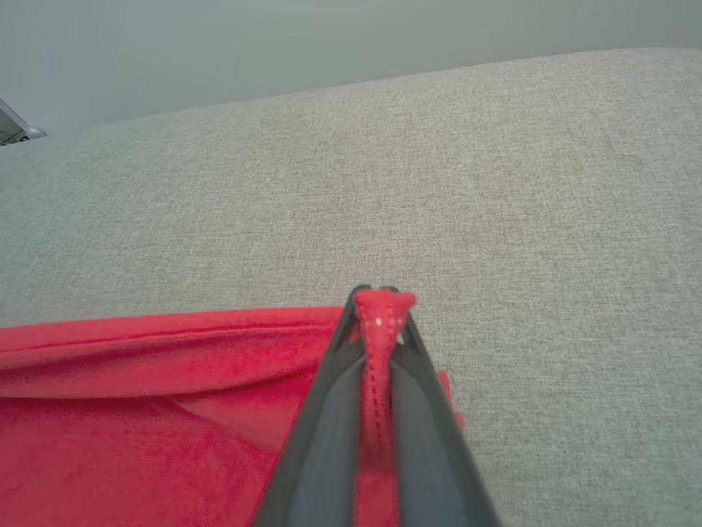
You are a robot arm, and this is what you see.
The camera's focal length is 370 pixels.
In camera coordinates, point x=669, y=397 has a depth of 13.7cm.
In this image, the depth of point x=669, y=131 is roughly 21.7cm.
The camera is separated from point x=660, y=338 by 14.9cm.
Along the camera's viewing axis, point x=465, y=292 is 17.9cm out.
Point x=660, y=338 and point x=277, y=380 are 16.6cm apart.
The depth of point x=670, y=381 is 14.0cm.
Point x=298, y=61 sits 51.2cm from the camera.
